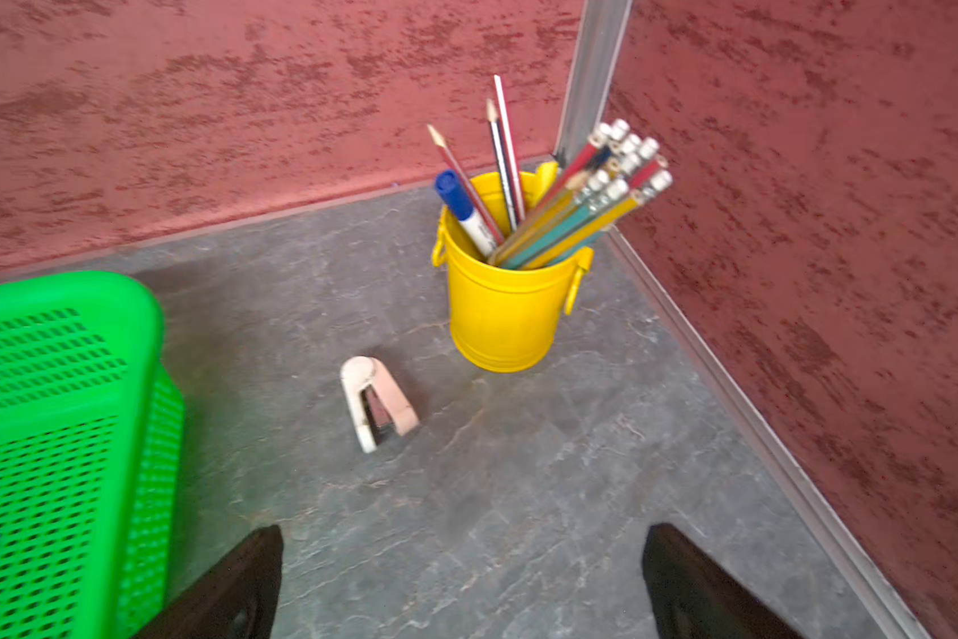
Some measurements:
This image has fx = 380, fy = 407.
Is the gripper currently to the right of the yellow pencil bucket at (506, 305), so that it must move left?
a. No b. Yes
a.
Tell me whether the green basket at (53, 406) is left or right of the end effector.
a. right b. left
b.
How far past the fingertips, in the pointing direction, is the green basket?
a. 12 inches b. 7 inches c. 4 inches
b.
Would lining up on the small stapler mean heading right?
a. No b. Yes
a.
Compute the depth of the small stapler in camera coordinates.
a. 11 inches b. 23 inches
a.
